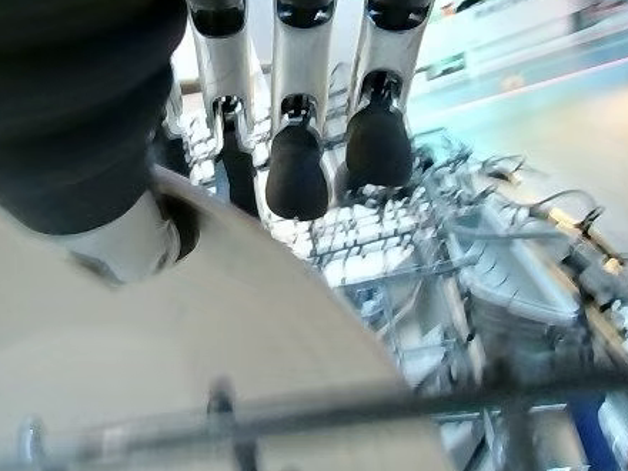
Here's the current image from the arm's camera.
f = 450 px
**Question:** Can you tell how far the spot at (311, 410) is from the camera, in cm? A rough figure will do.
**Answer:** 11 cm

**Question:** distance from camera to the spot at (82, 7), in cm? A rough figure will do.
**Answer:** 5 cm

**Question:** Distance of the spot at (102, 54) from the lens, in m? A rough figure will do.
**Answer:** 0.05 m

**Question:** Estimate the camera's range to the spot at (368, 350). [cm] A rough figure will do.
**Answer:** 11 cm

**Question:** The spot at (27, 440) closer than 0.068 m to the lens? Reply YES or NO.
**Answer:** NO

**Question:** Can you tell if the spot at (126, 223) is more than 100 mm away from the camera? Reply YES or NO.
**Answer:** NO

